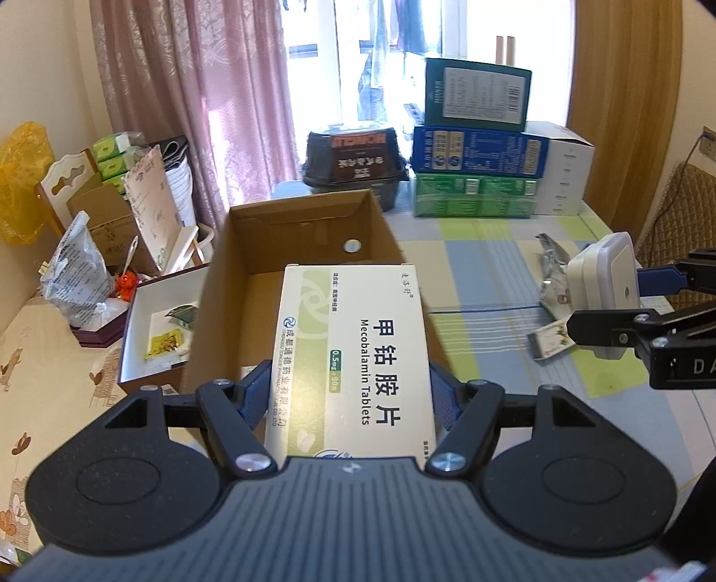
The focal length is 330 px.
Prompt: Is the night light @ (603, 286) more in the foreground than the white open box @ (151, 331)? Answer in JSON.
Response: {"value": true}

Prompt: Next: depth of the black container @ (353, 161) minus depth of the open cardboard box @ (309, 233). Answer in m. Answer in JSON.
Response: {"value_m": 0.076}

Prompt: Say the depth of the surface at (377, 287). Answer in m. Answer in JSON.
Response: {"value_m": 0.151}

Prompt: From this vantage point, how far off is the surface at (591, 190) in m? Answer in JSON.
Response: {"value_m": 0.784}

